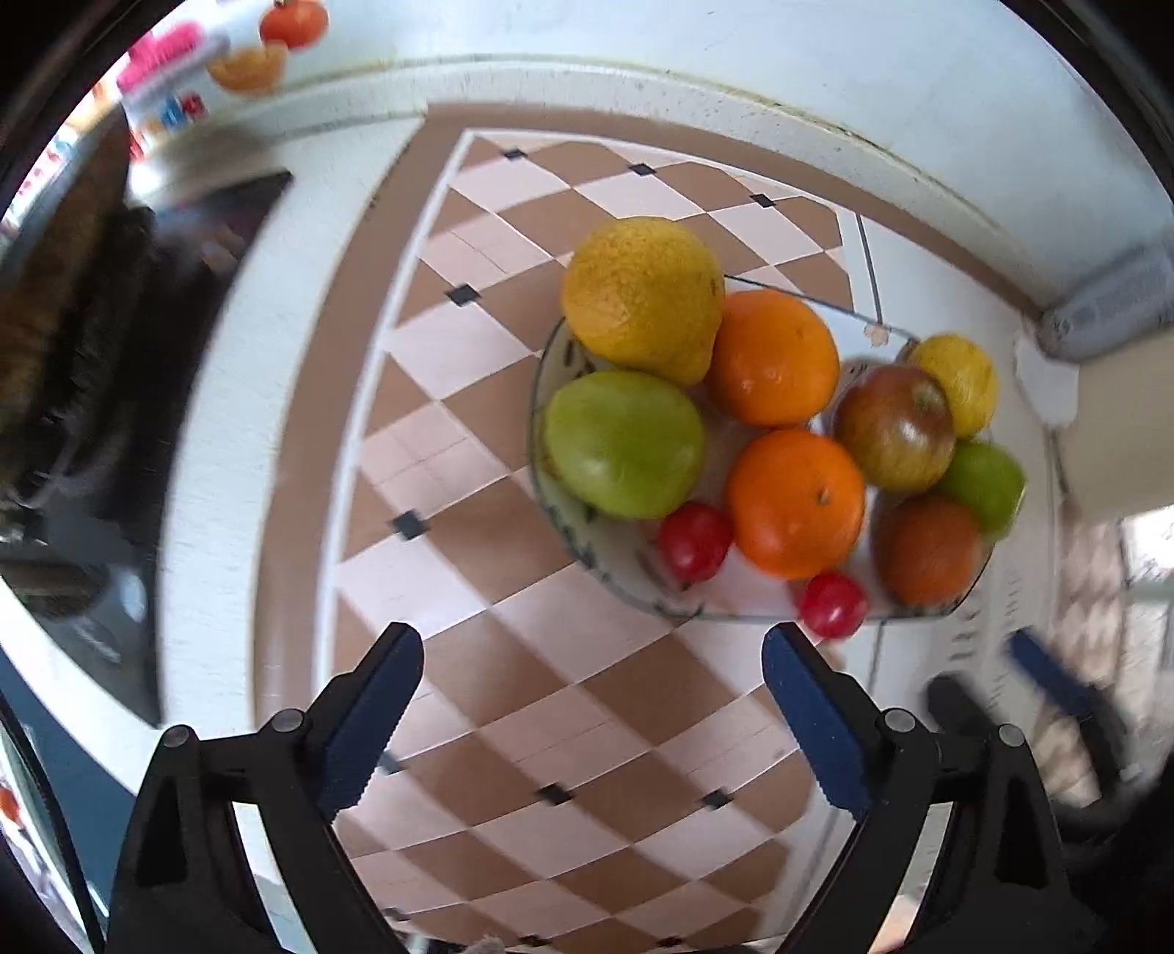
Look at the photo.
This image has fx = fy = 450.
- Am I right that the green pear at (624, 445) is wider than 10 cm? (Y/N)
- N
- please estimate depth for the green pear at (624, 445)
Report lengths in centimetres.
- 15.0 cm
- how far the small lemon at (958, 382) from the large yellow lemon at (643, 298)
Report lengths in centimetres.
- 17.0 cm
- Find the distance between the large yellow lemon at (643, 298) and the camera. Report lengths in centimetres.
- 13.7 cm
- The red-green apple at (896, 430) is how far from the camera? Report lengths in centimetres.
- 16.0 cm
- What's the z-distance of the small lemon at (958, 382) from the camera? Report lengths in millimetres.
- 164 mm
